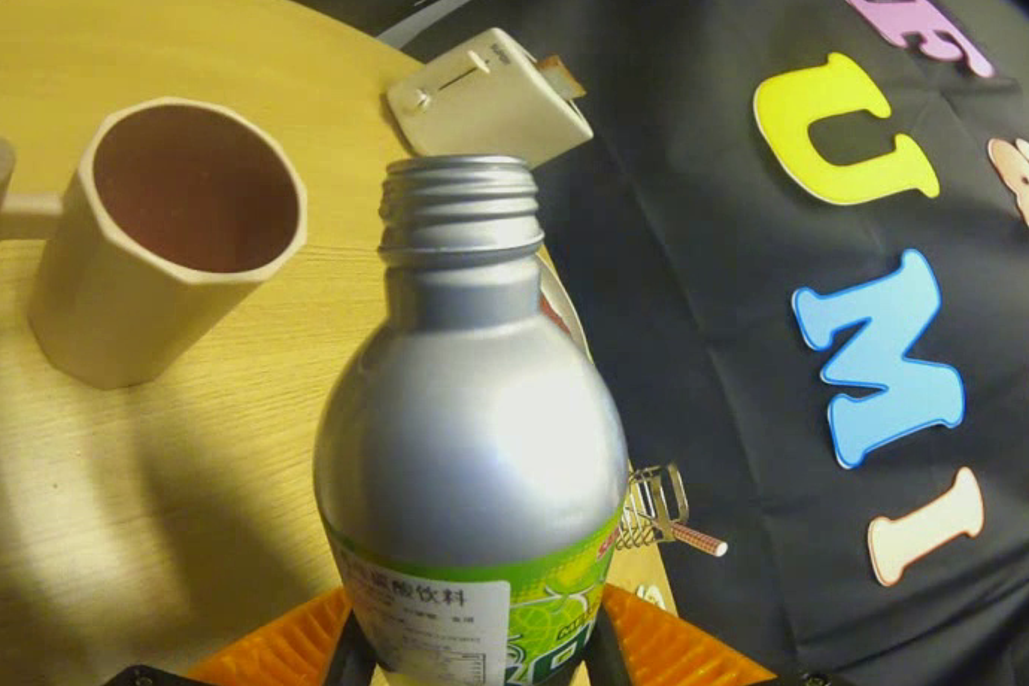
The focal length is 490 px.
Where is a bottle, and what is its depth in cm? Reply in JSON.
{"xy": [470, 445], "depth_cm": 7.4}
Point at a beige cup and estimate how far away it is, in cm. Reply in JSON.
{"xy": [172, 224], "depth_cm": 18.0}
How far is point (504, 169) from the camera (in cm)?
7.4
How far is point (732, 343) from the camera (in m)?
0.667
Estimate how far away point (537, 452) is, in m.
0.076
